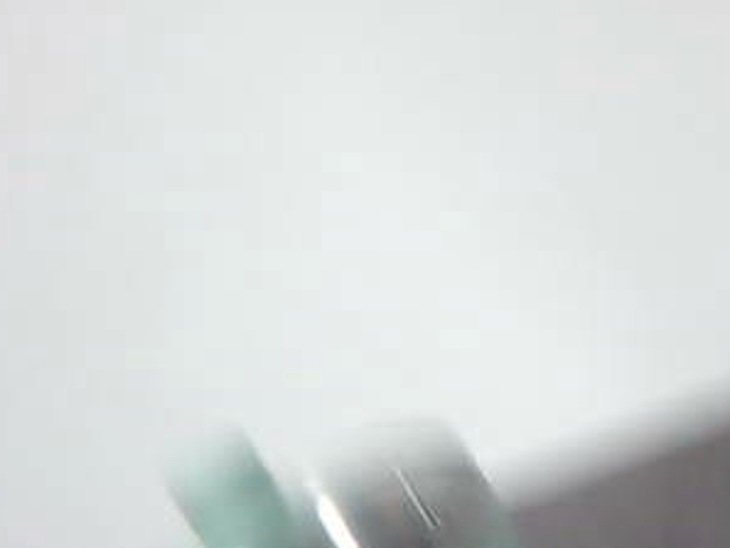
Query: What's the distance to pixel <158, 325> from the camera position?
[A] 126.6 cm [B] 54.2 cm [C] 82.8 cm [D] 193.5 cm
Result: C
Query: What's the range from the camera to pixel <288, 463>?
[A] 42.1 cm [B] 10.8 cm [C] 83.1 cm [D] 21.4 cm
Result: C
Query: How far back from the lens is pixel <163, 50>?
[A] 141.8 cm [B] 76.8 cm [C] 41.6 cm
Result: B
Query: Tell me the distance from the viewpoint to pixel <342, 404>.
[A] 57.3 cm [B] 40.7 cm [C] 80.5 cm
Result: C
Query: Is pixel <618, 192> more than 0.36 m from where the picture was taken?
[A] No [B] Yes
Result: B
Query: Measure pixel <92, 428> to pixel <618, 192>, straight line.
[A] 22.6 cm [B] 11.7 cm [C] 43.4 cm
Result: C
